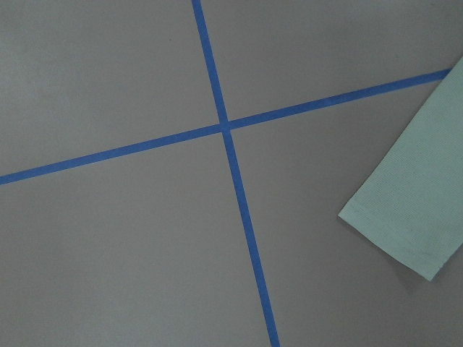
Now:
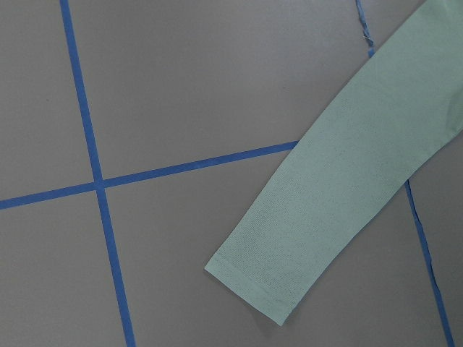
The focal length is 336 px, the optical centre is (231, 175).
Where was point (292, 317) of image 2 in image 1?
[440, 273]
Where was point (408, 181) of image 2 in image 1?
out of view
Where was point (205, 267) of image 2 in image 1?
[339, 214]
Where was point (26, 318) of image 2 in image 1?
[162, 258]
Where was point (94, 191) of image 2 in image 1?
[220, 134]
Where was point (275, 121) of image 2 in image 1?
[421, 45]
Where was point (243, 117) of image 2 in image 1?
[382, 43]
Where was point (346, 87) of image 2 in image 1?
out of view
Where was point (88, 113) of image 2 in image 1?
[210, 51]
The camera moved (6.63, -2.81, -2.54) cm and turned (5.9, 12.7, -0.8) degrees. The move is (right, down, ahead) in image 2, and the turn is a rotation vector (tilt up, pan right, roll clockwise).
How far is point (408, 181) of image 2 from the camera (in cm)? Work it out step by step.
Match in image 1: out of view, so can't triangulate
Estimated depth: about 46.8 cm
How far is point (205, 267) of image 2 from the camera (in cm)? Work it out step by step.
Match in image 1: (339, 214)
Lens distortion: small
Corrected for the turn = (339, 214) rotated by (-5.9, -12.7, 0.8) degrees = (261, 248)
Parallax in x = 261 - 205 = 56 px
Pixels from centre = 261 - 231 = 30 px
Depth = (focal length * move right - pixels from centre * move ahead) / parallax = (336 * 6.63 - 30 * (-2.54)) / 56 = (2227.68 - (-76.2)) / 56 = 2303.88 / 56 = 41.1 cm
